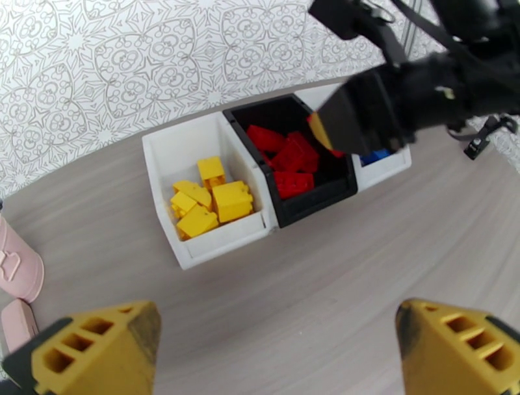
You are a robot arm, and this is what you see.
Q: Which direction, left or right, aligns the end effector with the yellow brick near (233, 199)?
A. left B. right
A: A
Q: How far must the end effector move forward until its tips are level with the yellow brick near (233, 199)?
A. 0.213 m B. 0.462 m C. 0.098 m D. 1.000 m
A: A
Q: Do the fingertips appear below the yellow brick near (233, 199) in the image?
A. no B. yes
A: B
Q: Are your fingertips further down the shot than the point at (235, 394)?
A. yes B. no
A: B
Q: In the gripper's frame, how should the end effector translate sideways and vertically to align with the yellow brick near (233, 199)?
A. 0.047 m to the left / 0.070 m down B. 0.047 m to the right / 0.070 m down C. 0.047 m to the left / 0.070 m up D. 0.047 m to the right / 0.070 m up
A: A
